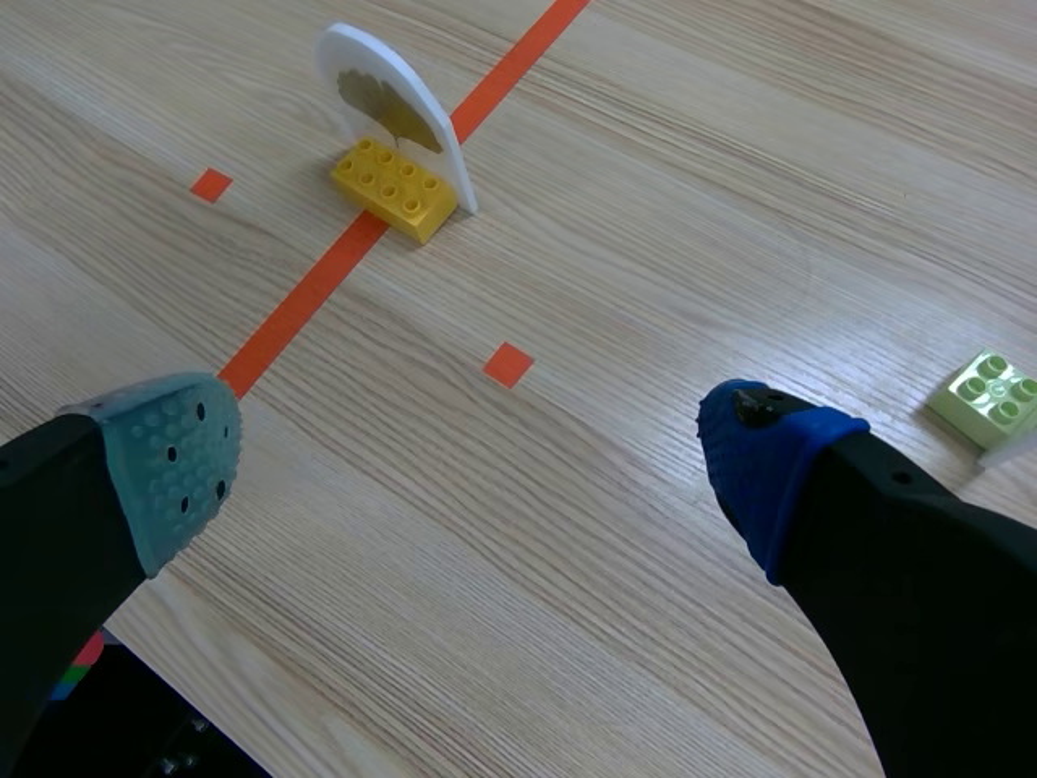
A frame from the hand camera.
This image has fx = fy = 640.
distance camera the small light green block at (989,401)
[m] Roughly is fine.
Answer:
0.29
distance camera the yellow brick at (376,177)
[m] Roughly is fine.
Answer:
0.35
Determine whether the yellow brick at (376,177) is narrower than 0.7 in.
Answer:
No
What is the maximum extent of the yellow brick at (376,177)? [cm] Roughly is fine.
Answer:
7
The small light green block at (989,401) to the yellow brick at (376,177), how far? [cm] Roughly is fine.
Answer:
33
